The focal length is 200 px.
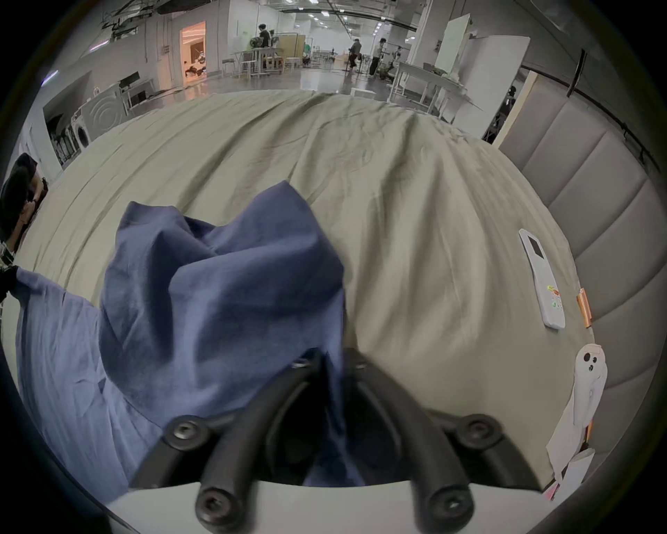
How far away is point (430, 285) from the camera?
0.443 feet

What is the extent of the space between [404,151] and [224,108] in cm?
38.1

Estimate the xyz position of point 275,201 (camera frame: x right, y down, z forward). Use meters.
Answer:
(-0.039, -0.044, 0.125)

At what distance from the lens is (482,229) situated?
18.2cm

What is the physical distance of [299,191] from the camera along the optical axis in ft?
0.542

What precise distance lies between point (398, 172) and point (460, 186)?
101 millimetres

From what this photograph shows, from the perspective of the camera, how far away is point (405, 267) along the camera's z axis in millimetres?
139

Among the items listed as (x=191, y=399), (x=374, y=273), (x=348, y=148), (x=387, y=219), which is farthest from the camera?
(x=348, y=148)

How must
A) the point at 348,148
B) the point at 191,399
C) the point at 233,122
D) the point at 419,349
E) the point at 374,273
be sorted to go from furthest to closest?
the point at 233,122, the point at 348,148, the point at 374,273, the point at 419,349, the point at 191,399

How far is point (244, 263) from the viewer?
0.098m

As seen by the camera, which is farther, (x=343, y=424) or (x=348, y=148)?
(x=348, y=148)

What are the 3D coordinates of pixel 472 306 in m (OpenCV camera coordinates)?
(0.112, 0.032, 0.132)

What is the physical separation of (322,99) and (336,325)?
47.9cm

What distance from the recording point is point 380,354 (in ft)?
0.351

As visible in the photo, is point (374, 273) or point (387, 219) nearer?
point (374, 273)

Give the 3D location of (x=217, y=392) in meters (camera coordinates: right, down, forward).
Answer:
(-0.058, 0.063, 0.074)

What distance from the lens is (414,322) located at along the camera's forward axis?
11.9 centimetres

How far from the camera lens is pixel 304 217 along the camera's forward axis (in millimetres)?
126

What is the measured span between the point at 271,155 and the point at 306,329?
0.614 feet

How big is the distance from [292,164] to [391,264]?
14.2 cm

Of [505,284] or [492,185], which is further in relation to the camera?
[492,185]

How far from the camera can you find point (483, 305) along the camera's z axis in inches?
5.24

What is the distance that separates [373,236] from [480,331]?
0.379 feet
